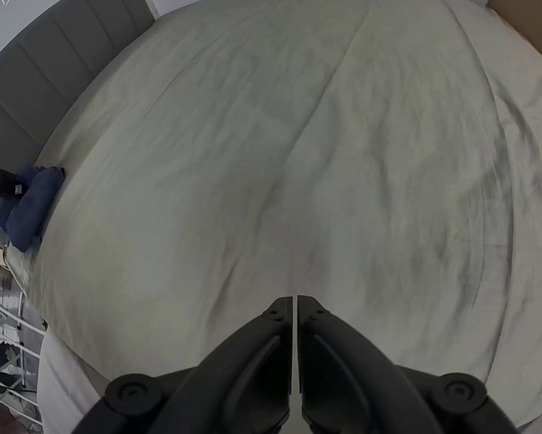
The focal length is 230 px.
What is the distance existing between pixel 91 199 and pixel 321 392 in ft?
1.123

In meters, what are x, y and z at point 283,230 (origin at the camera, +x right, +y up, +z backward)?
(0.010, -0.011, -0.181)

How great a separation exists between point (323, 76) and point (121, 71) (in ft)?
1.826

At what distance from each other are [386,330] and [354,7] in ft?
1.903

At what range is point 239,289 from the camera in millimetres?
173

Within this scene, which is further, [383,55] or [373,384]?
[383,55]

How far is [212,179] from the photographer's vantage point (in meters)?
0.217

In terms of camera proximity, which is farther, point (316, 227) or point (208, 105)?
point (208, 105)

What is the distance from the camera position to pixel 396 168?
176mm

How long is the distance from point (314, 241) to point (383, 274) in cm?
5.7

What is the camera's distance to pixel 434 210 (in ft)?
0.506

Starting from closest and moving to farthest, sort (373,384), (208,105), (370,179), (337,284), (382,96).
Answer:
(373,384), (337,284), (370,179), (382,96), (208,105)

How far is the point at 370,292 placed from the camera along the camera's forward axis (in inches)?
5.79

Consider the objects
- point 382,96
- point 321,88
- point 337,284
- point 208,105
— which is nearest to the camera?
point 337,284

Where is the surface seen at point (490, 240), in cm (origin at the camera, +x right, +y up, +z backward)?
(18.1, -2.3, -13.0)

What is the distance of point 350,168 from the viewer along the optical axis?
0.187 meters

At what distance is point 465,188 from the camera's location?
152 mm

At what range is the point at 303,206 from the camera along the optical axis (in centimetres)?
18.4

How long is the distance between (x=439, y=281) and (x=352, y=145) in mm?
139

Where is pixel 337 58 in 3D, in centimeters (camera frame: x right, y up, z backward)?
(8.6, 21.7, -25.5)

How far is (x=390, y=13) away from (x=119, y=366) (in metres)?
0.704

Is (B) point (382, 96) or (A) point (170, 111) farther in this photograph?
(A) point (170, 111)

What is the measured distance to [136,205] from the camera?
0.232 metres
